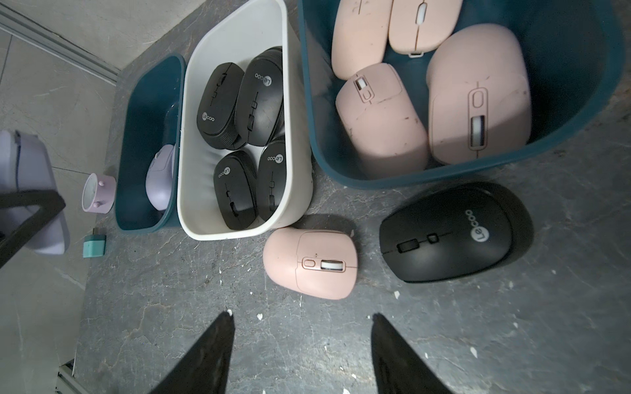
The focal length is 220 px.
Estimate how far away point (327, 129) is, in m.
0.193
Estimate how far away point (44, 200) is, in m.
0.187
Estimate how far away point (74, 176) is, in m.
0.573
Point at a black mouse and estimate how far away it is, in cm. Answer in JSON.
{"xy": [463, 231], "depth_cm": 15.0}
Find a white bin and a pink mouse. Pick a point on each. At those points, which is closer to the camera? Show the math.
White bin: at (255, 29), depth ≈ 26.9 cm
Pink mouse: at (310, 259), depth ≈ 20.1 cm
Compare the depths: 20.1 < 26.9
Answer: pink mouse
